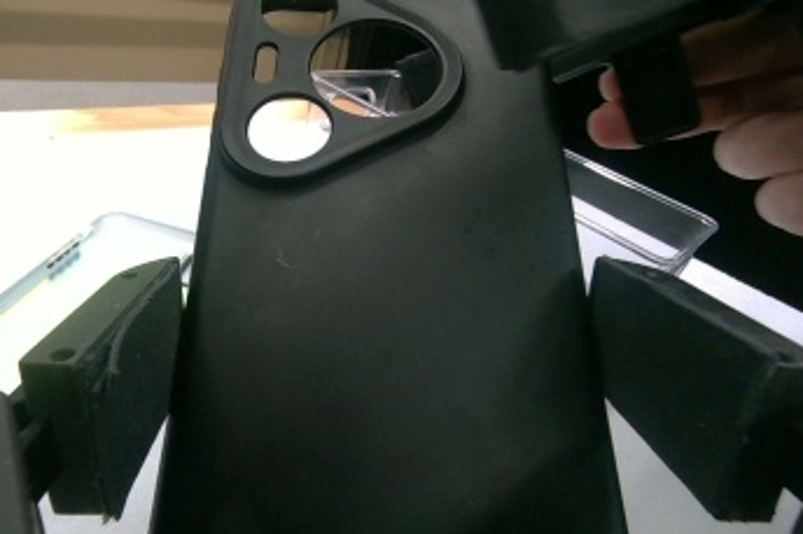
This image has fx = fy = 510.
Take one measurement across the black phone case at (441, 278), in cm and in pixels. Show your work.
Physical size ≈ 6.6 cm
Edges: (191, 277), (581, 280)
Size in pixels = √((581 − 191)² + (280 − 277)²) = 390 px
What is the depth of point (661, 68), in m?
0.149
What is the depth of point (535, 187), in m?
0.092
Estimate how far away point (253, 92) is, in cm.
9.8
